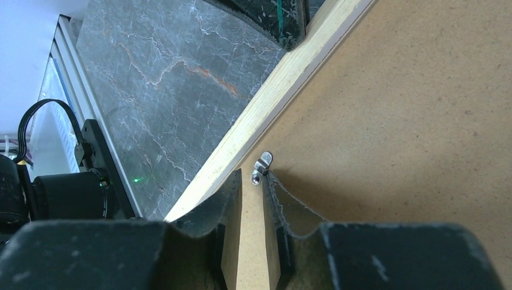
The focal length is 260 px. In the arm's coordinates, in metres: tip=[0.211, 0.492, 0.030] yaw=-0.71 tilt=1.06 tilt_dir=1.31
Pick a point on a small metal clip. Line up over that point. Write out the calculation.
Small metal clip: at (262, 165)
Where the gripper would land: (263, 173)
Gap right in the image ~ 0.003 m
Gap up in the image ~ 0.006 m
Image right, in the arm's axes = (cos(yaw), sin(yaw)) = (cos(-0.71), sin(-0.71)) = (0.758, -0.652)
Image up, in the arm's axes = (-sin(yaw), cos(yaw)) = (0.652, 0.758)
Move = gap right * image right + gap up * image up = 0.003 * (0.758, -0.652) + 0.006 * (0.652, 0.758) = (0.006, 0.003) m
Target = tip + move = (0.211, 0.492) + (0.006, 0.003) = (0.217, 0.495) m
Length of the move = sqrt(0.006**2 + 0.003**2) = 0.007 m
Lined up already (within 0.02 m)? 0.007 < 0.02, so yes
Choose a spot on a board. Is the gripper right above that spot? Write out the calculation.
Board: at (410, 121)
Where the gripper would land: (263, 173)
Gap right in the image ~ 0.079 m
Gap up in the image ~ 0.027 m
Image right, in the arm's axes = (cos(yaw), sin(yaw)) = (cos(-0.71), sin(-0.71)) = (0.758, -0.652)
Image up, in the arm's axes = (-sin(yaw), cos(yaw)) = (0.652, 0.758)
Move = gap right * image right + gap up * image up = 0.079 * (0.758, -0.652) + 0.027 * (0.652, 0.758) = (0.077, -0.031) m
Target = tip + move = (0.211, 0.492) + (0.077, -0.031) = (0.288, 0.461) m
Length of the move = sqrt(0.077**2 + (-0.031)**2) = 0.083 m
Lined up (within 0.02 m)? 0.083 >= 0.02, so no
